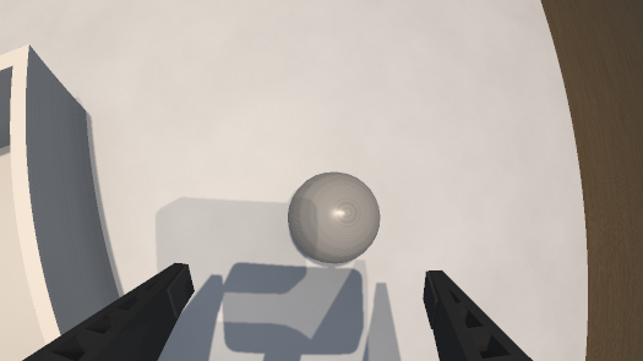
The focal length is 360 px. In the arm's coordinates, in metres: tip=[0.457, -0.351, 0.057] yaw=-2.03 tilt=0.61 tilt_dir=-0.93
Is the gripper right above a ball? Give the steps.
Ball: pixel (333, 217)
Spot straight below the gripper: (279, 273)
Error right in the image ≈ 0.016 m
Error up in the image ≈ 0.024 m
Image right, in the arm's axes = (cos(yaw), sin(yaw)) = (cos(-2.03), sin(-2.03)) = (-0.443, -0.896)
Image up, in the arm's axes = (-sin(yaw), cos(yaw)) = (0.896, -0.443)
Move = error right * image right + error up * image up = 0.016 * (-0.443, -0.896) + 0.024 * (0.896, -0.443) = (0.014, -0.025) m
New position = tip + move = (0.457, -0.351) + (0.014, -0.025) = (0.471, -0.376) m
Length of the move = sqrt(0.014^2 + (-0.025)^2) = 0.029 m
Lined up (within 0.02 m)? 0.029 >= 0.02, so no
